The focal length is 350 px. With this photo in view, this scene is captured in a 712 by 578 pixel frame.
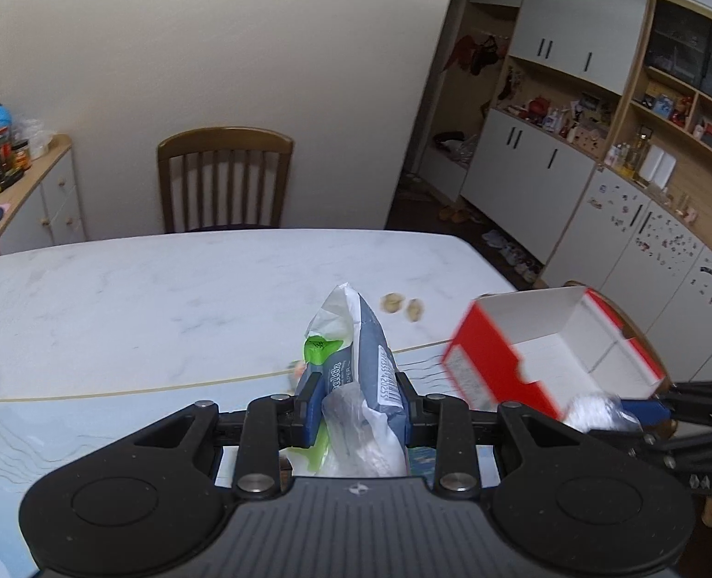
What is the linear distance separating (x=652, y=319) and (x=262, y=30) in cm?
224.9

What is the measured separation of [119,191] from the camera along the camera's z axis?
980 millimetres

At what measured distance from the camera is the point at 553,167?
1902mm

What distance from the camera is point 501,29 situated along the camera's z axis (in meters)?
2.254

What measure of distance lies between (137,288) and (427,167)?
3052 millimetres

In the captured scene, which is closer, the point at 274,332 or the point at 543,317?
the point at 274,332

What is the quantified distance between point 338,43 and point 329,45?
0.032 meters

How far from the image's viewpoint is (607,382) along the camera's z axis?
44.7 cm

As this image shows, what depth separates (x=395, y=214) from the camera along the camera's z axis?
8.509 feet

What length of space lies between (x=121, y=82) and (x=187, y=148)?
13.61 inches

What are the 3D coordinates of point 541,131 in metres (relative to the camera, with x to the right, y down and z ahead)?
(1.252, -1.077, 1.928)

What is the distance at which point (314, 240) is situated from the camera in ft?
2.010

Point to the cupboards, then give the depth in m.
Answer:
(546, 175), 1.959 m

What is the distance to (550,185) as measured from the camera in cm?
195.0

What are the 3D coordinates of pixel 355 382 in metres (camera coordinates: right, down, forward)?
(0.000, 0.035, 0.128)

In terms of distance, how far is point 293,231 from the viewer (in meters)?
0.618

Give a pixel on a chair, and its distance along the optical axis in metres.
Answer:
[225, 180], 1.111 metres

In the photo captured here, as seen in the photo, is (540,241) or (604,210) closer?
(604,210)

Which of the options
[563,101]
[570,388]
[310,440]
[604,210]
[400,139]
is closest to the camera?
[310,440]
